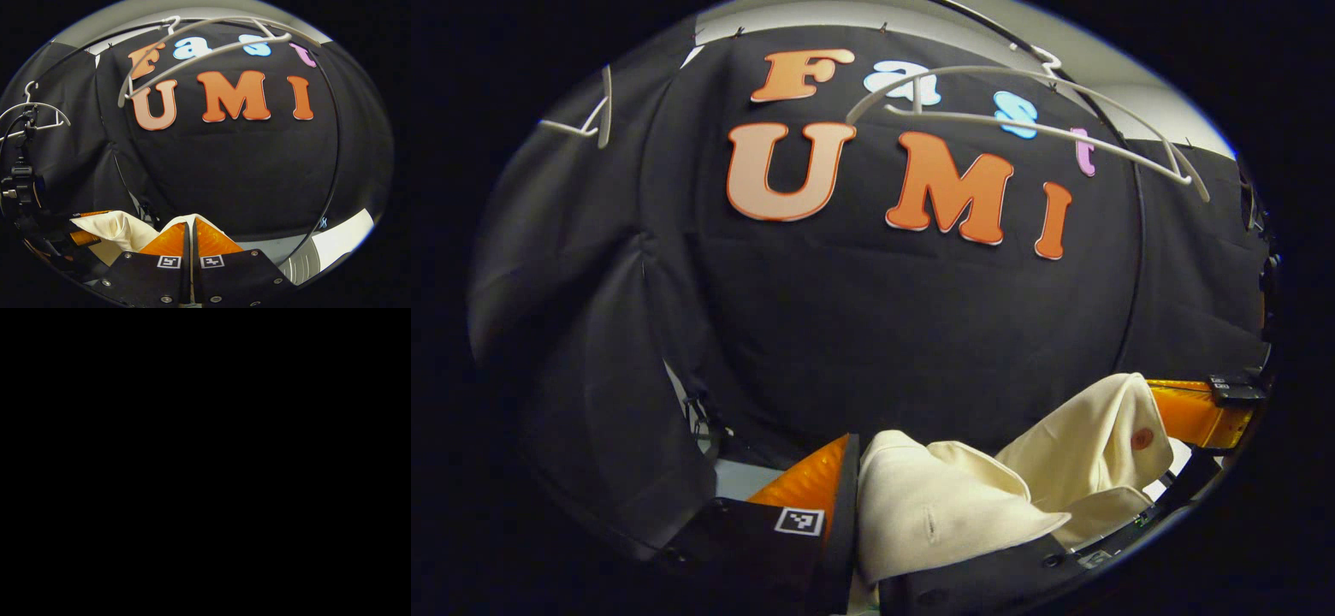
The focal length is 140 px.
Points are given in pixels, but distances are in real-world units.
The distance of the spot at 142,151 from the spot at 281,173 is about 90.6 cm.
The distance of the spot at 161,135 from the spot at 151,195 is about 53.4 cm.
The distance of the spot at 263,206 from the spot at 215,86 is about 90.3 cm.
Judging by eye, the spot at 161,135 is 77.3 cm from the camera.
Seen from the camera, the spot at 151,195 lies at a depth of 94.1 cm.
